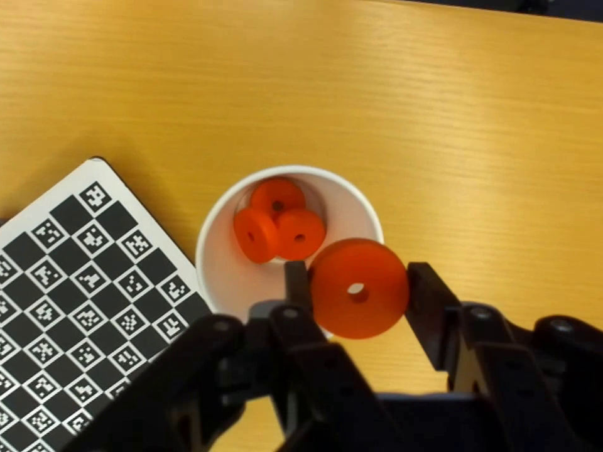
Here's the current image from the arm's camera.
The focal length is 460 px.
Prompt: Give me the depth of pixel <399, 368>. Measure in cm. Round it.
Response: It's 35 cm away.

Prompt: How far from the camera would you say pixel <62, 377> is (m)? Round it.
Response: Maybe 0.31 m.

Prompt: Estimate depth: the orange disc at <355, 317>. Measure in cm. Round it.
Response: Looks like 16 cm.

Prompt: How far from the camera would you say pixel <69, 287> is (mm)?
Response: About 299 mm from the camera.

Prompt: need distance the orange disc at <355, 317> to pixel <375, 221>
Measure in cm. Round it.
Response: Straight line: 6 cm.

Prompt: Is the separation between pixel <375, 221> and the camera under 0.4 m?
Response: yes

